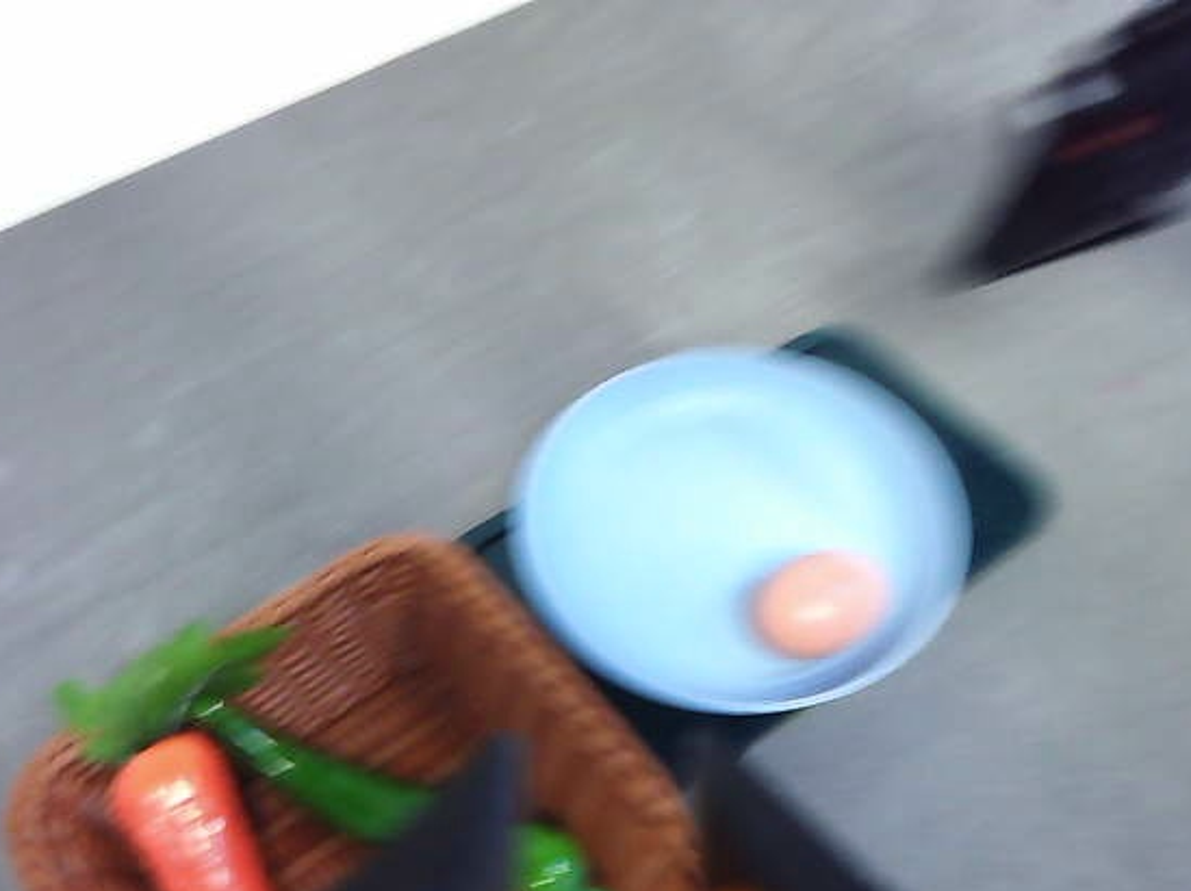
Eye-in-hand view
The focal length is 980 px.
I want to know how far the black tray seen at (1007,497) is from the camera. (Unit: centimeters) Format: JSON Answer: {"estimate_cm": 49.2}
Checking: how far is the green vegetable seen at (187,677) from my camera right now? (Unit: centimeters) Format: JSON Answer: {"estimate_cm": 37.3}
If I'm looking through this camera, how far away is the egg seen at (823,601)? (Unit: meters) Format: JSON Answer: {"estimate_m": 0.438}
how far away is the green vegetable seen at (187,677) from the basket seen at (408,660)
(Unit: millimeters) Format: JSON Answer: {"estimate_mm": 96}
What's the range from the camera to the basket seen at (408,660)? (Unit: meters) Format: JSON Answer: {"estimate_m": 0.439}
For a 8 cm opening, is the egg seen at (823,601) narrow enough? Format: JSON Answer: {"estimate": true}
